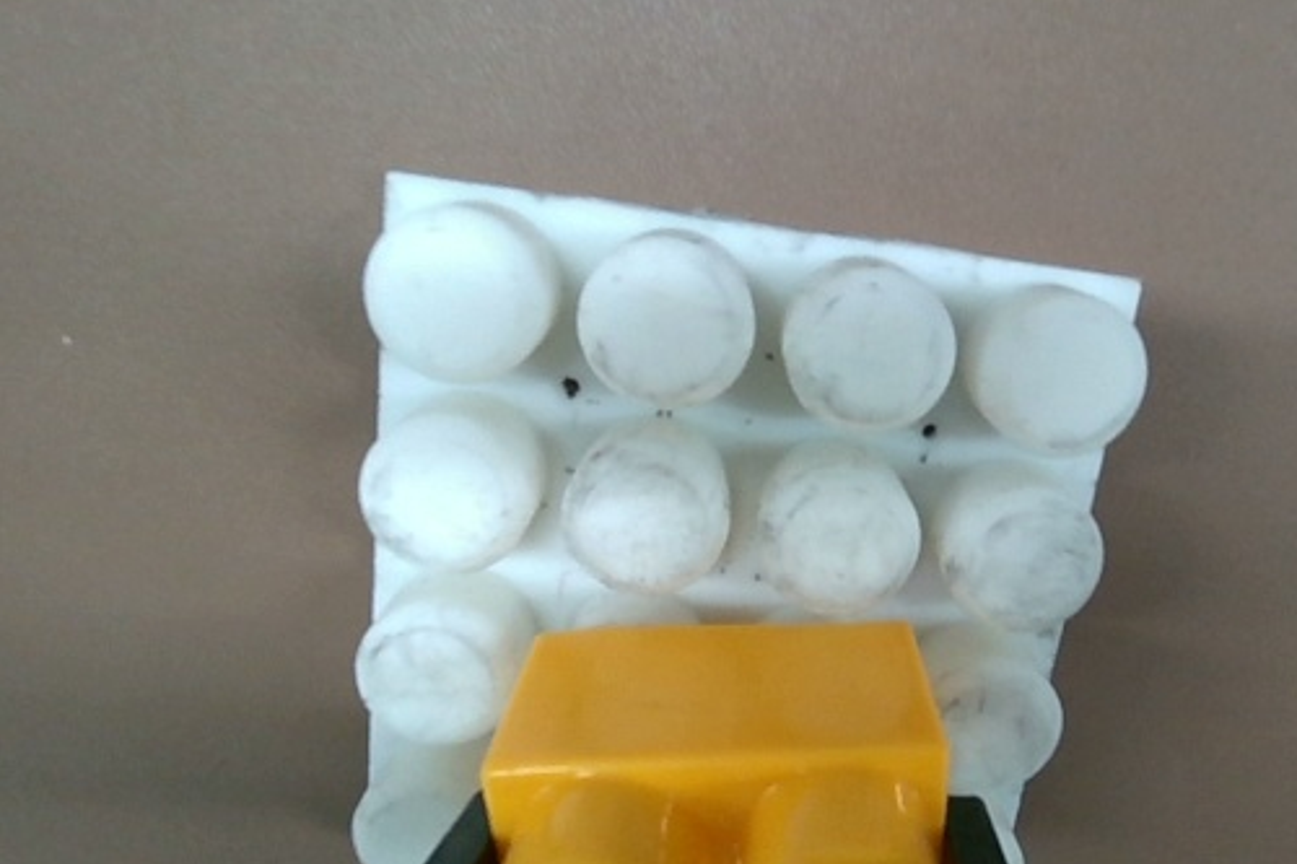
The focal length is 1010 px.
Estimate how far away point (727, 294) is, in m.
0.153
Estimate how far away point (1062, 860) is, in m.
0.214
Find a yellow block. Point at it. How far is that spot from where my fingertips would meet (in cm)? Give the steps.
Where the fingertips would meet: at (728, 840), depth ≈ 16.4 cm
Yellow block: at (693, 784), depth ≈ 13.2 cm
Ahead = object depth - fingertip depth = 13.2 - 16.4 = -3.2 cm
Right of the fingertips ≈ -0.2 cm
Down from the fingertips ≈ -2.0 cm
Straight-line distance = √(ahead² + right² + down²) = √((-3.2)² + (-0.2)² + (-2.0)²) = 3.8 cm
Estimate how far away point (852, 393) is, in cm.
15.8
